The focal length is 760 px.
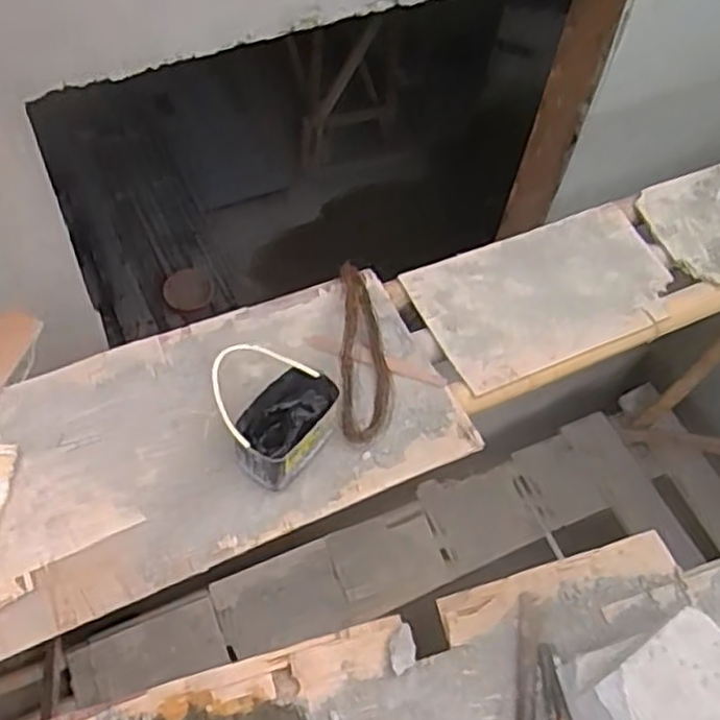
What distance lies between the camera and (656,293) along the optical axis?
1.655 meters

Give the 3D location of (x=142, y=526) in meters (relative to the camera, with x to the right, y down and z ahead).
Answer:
(-0.369, 0.282, 1.287)

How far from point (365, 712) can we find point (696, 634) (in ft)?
1.658

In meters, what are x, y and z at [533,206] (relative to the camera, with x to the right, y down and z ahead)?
(0.508, -0.450, 2.220)

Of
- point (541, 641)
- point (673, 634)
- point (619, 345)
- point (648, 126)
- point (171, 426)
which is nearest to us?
point (673, 634)

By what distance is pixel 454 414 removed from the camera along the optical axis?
145.4 cm

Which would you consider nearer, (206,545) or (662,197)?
(206,545)

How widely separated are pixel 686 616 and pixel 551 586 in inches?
9.83

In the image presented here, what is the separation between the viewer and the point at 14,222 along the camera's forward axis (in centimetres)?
141.9

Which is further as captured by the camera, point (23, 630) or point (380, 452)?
point (380, 452)

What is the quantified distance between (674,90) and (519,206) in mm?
534

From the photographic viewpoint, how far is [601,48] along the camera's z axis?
1782mm

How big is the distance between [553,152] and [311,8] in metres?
0.990

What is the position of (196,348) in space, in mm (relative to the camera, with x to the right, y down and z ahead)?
(-317, -23, 1476)

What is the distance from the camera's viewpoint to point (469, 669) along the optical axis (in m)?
1.221

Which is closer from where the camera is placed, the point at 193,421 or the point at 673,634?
the point at 673,634

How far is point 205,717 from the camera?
115.0 centimetres

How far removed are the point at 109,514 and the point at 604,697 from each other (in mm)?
831

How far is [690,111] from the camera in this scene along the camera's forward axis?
7.228 feet

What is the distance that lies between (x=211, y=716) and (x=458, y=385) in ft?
2.412

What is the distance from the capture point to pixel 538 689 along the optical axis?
1.204 m

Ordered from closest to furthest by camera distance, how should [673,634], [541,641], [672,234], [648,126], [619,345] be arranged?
[673,634], [541,641], [619,345], [672,234], [648,126]

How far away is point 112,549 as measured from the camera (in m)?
1.262
